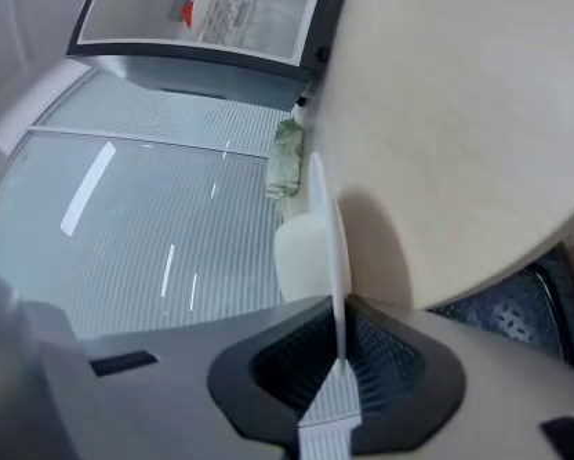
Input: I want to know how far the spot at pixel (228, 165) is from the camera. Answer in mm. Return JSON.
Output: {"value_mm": 971}
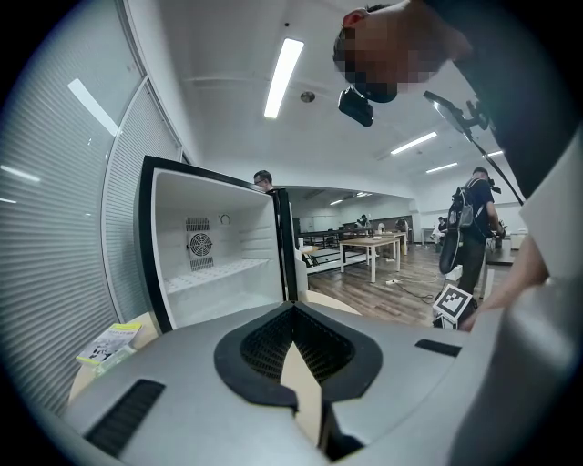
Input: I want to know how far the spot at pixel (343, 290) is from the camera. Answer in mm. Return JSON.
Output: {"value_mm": 2225}
